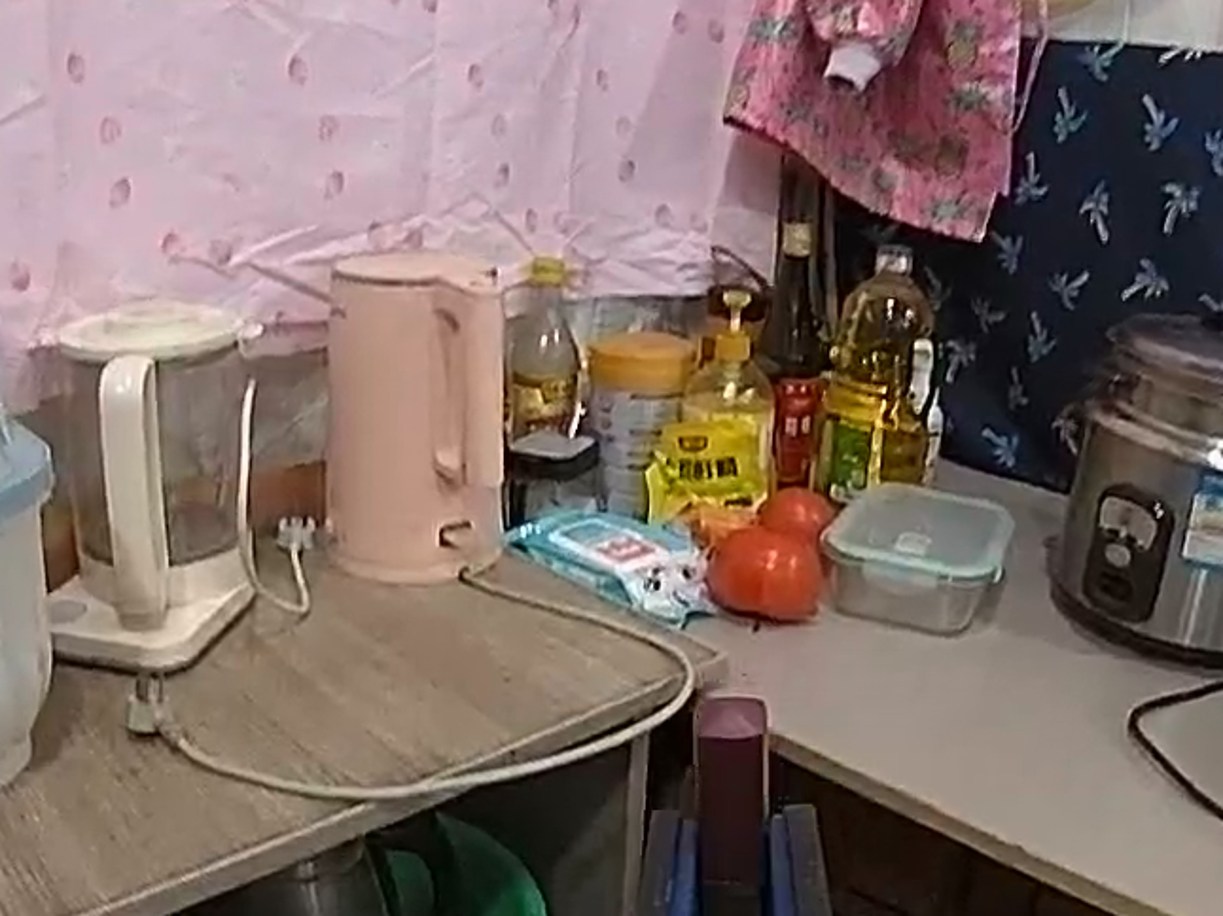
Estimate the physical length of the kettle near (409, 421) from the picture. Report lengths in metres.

0.257 m

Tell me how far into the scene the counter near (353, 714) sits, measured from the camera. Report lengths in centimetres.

70.7 cm

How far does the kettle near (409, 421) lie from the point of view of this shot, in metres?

0.854 m

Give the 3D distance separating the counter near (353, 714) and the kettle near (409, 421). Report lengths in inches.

9.8 in

